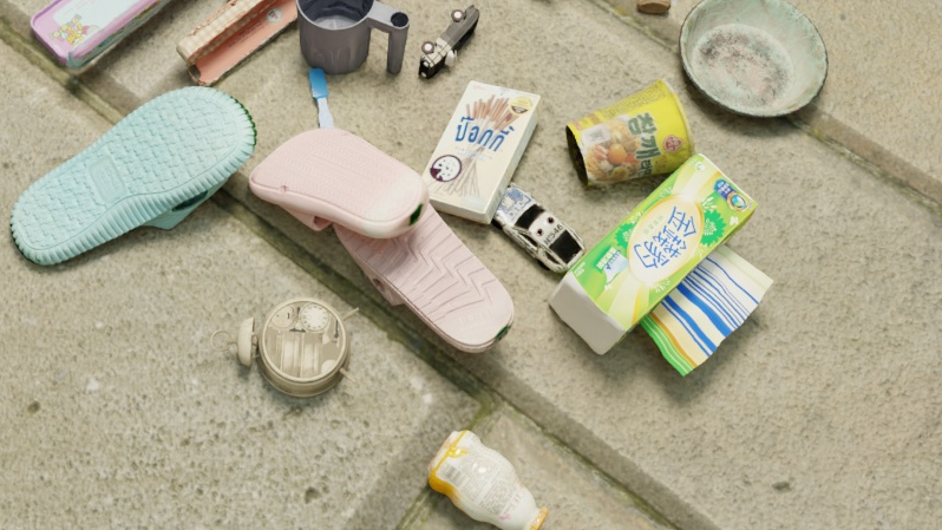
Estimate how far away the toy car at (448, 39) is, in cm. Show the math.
Edges: (478, 9), (418, 74)
Actual span across the line of sight ~ 9.6 cm
Span in the image = sqrt((478 - 418)**2 + (74 - 9)**2) = 88 px
Focal length ~ 1080 px
Depth = focal length * actual span / span in the image = 1080 * 9.6 / 88 = 117.8 cm
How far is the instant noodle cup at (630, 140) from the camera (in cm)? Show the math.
Edges: (575, 169), (686, 114)
Actual span across the line of sight ~ 12.6 cm
Span in the image = sqrt((686 - 575)**2 + (169 - 114)**2) = 124 px
Depth = focal length * actual span / span in the image = 1080 * 12.6 / 124 = 109.7 cm
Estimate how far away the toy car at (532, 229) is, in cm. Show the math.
Edges: (501, 200), (574, 262)
Actual span across the line of sight ~ 9.6 cm
Span in the image = sqrt((574 - 501)**2 + (262 - 200)**2) = 96 px
Depth = focal length * actual span / span in the image = 1080 * 9.6 / 96 = 108.0 cm
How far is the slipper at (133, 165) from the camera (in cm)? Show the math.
Edges: (26, 258), (241, 104)
Actual span across the line of sight ~ 26.8 cm
Span in the image = sqrt((241 - 26)**2 + (258 - 104)**2) = 264 px
Depth = focal length * actual span / span in the image = 1080 * 26.8 / 264 = 109.6 cm
